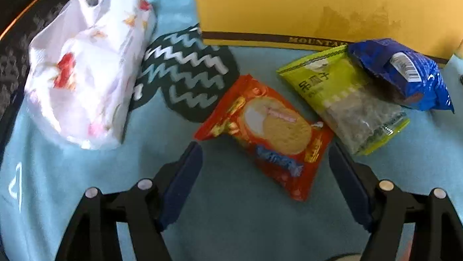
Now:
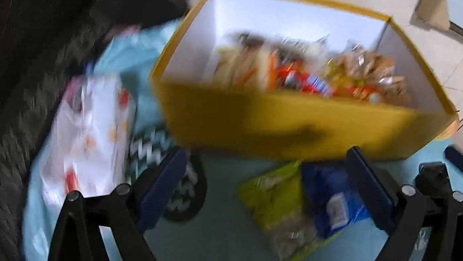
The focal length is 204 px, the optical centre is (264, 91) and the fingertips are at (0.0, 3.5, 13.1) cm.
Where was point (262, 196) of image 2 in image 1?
[312, 73]
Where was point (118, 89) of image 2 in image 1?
out of view
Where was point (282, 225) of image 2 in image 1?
[344, 103]
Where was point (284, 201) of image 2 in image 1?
[340, 76]
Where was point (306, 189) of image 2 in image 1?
[361, 59]
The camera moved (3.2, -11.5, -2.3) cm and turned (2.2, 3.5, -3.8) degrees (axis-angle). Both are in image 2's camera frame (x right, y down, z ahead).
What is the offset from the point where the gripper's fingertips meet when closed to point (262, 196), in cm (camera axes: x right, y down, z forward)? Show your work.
Same point in image 1: (312, 73)
Lens distortion: too large to triangulate
Depth by eye ≈ 19.2 cm
Right of the camera ≈ -0.2 cm
Down from the camera ≈ 11.0 cm
From the fingertips = (right, down, depth) − fingertips = (-0.2, 11.0, 19.2) − (0.0, 3.5, 13.1) = (-0.2, 7.5, 6.1) cm
Between the fingers? no
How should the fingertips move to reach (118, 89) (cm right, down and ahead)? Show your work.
Same point in image 1: out of view, so can't triangulate
Depth by eye ≈ 20.0 cm
Right of the camera ≈ -17.5 cm
Down from the camera ≈ -0.2 cm
From the fingertips = (right, down, depth) − fingertips = (-17.5, -0.2, 20.0) − (0.0, 3.5, 13.1) = (-17.5, -3.7, 6.9) cm
Between the fingers? no
